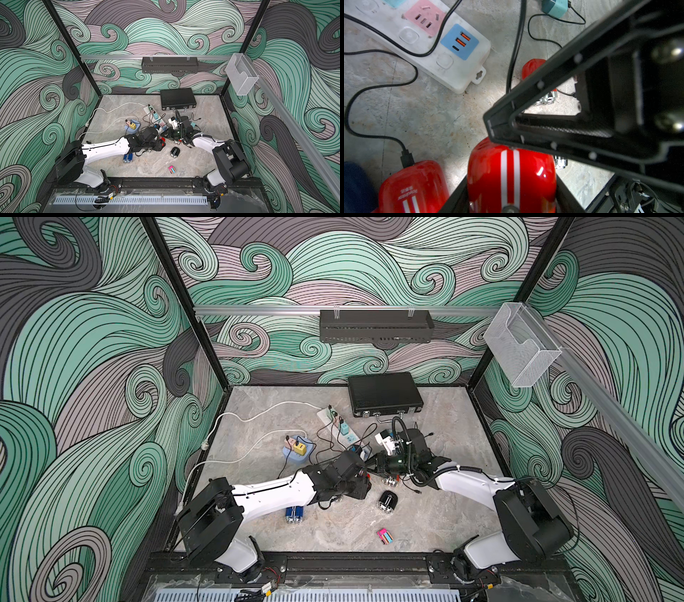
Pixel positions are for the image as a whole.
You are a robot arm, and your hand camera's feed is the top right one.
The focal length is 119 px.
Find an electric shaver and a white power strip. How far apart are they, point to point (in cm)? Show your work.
Electric shaver: pixel (509, 177), depth ≈ 6.3 cm
White power strip: pixel (454, 73), depth ≈ 14.2 cm
Gap in the image plane ≈ 9.9 cm
Depth gap = 14.2 - 6.3 = 7.9 cm
Total distance = √(gap in the image plane² + depth gap²) = √(9.9² + 7.9²) = 12.7 cm
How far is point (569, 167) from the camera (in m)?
0.219
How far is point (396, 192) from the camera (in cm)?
11.1
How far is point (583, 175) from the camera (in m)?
0.228
